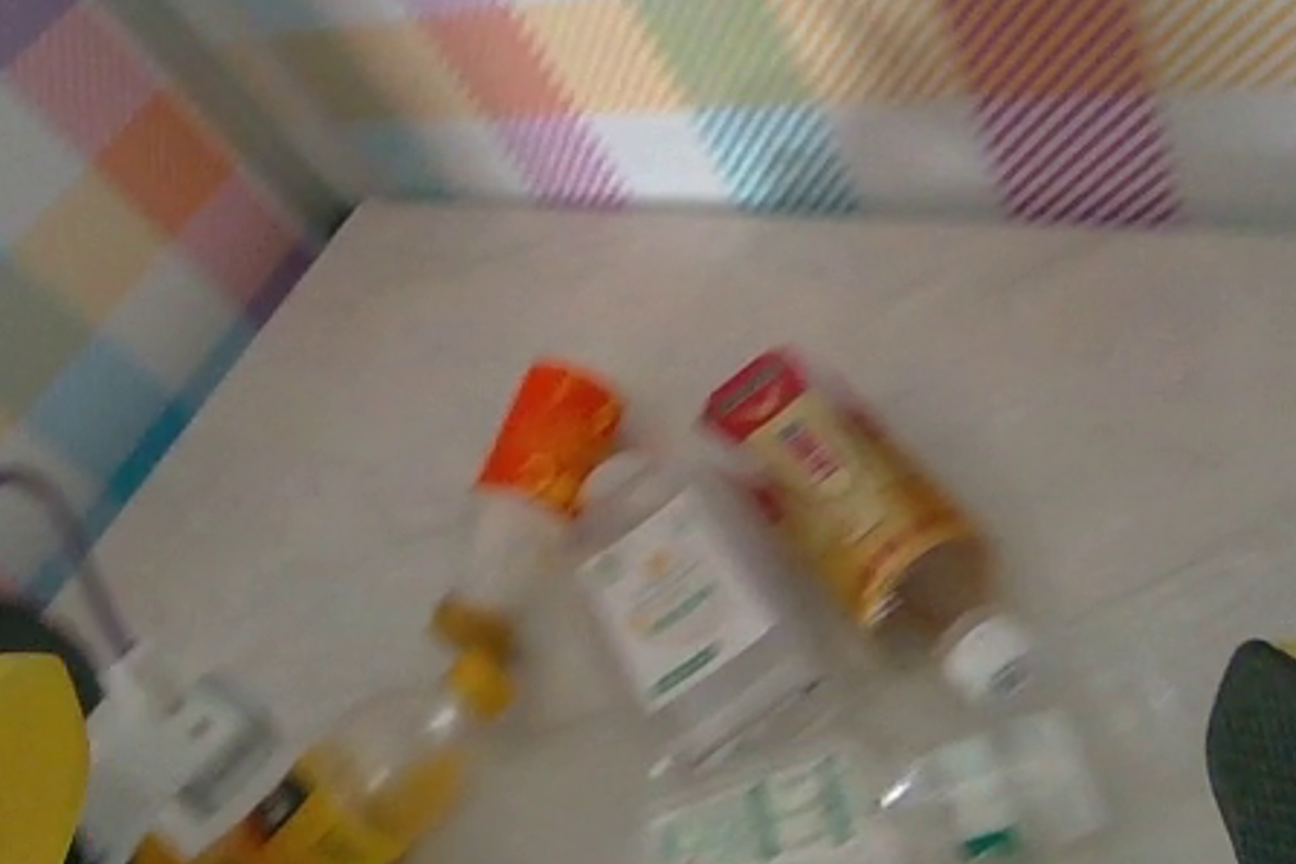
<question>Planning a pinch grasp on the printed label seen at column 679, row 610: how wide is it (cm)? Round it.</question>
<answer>Around 6 cm.</answer>
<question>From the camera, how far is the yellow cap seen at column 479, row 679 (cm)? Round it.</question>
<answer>Around 51 cm.</answer>
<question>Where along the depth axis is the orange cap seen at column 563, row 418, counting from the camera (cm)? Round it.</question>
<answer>Around 58 cm.</answer>
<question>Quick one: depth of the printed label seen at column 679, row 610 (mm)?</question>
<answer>Around 476 mm.</answer>
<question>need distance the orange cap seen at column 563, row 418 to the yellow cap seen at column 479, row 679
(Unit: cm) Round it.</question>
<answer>Around 13 cm.</answer>
